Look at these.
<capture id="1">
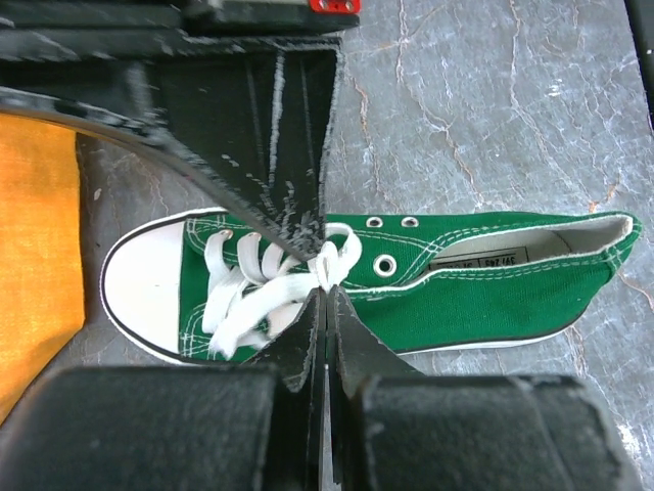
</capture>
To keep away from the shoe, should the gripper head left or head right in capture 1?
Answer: right
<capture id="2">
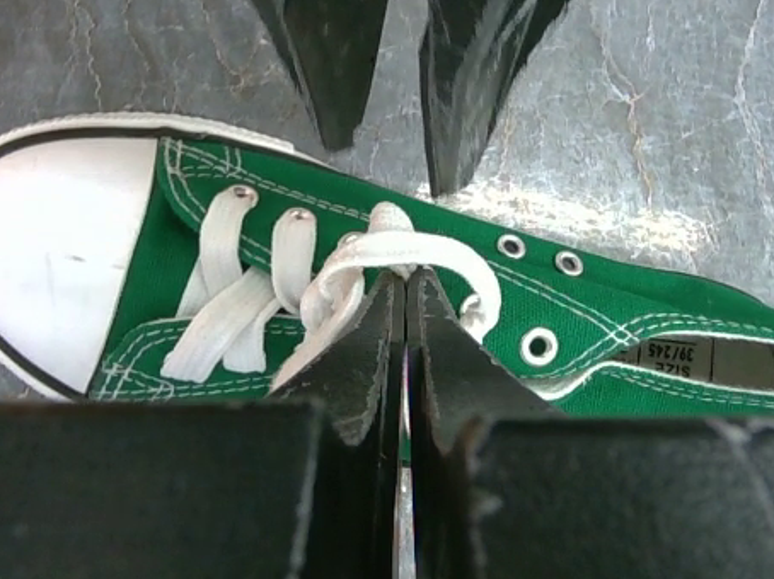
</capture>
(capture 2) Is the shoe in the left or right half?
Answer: left
